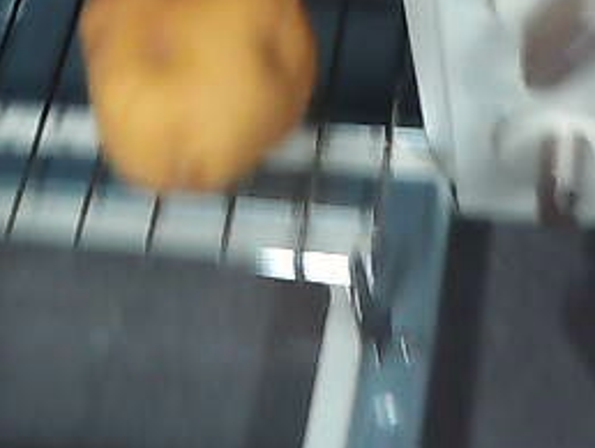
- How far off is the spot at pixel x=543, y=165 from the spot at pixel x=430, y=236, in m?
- Somewhere around 0.057 metres.
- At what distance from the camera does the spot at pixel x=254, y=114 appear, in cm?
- Looks like 26.6 centimetres.
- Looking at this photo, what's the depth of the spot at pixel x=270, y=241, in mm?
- About 352 millimetres from the camera.
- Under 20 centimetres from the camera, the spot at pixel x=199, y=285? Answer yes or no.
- no
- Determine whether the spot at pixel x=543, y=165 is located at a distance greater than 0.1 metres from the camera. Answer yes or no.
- yes
